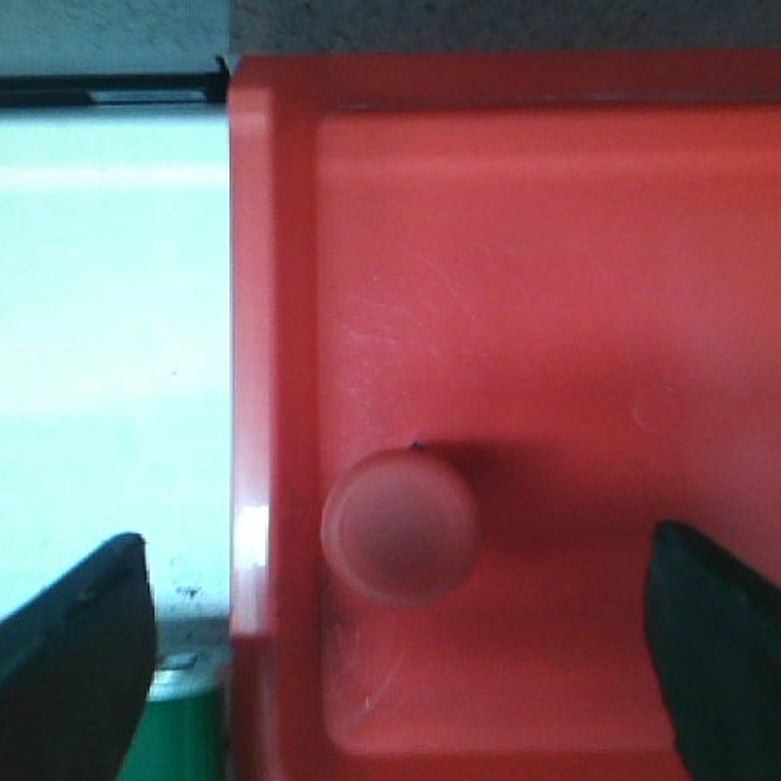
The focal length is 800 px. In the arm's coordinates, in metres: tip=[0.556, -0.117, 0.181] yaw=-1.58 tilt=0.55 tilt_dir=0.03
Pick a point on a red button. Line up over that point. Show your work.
Red button: pixel (399, 524)
Where the gripper would land: (422, 568)
Offset right in the image ≈ -0.005 m
Offset up in the image ≈ 0.010 m
Image right, in the arm's axes = (cos(yaw), sin(yaw)) = (cos(-1.58), sin(-1.58)) = (-0.009, -1.000)
Image up, in the arm's axes = (-sin(yaw), cos(yaw)) = (1.000, -0.009)
Move = offset right * image right + offset up * image up = -0.005 * (-0.009, -1.000) + 0.010 * (1.000, -0.009) = (0.010, 0.005) m
New position = tip + move = (0.556, -0.117) + (0.010, 0.005) = (0.566, -0.112) m
Length of the move = sqrt(0.010^2 + 0.005^2) = 0.011 m
Lined up before moving (within 0.02 m)? 0.011 < 0.02, so yes
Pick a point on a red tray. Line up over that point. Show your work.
Red tray: pixel (614, 244)
Where the gripper would land: (422, 568)
Offset right in the image ≈ 0.068 m
Offset up in the image ≈ 0.104 m
Image right, in the arm's axes = (cos(yaw), sin(yaw)) = (cos(-1.58), sin(-1.58)) = (-0.009, -1.000)
Image up, in the arm's axes = (-sin(yaw), cos(yaw)) = (1.000, -0.009)
Move = offset right * image right + offset up * image up = 0.068 * (-0.009, -1.000) + 0.104 * (1.000, -0.009) = (0.103, -0.069) m
New position = tip + move = (0.556, -0.117) + (0.103, -0.069) = (0.659, -0.186) m
Length of the move = sqrt(0.103^2 + (-0.069)^2) = 0.124 m
Lined up before moving (within 0.02 m)? 0.124 >= 0.02, so no
